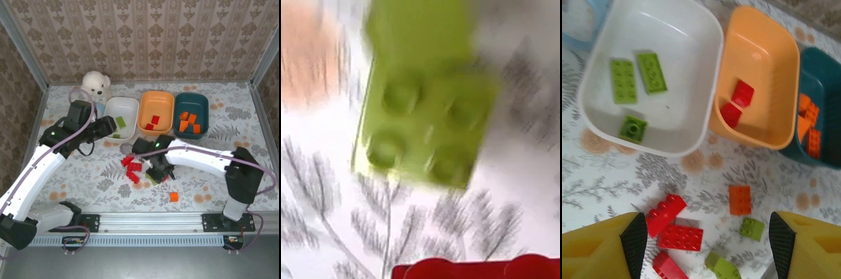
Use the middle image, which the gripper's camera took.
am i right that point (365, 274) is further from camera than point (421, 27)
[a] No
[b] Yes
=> b
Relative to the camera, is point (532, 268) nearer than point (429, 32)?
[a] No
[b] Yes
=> b
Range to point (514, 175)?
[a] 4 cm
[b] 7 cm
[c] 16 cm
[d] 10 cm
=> c
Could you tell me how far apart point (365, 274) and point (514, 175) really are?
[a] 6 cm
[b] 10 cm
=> a
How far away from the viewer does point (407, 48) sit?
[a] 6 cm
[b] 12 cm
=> b
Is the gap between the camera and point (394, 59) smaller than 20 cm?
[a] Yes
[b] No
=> a
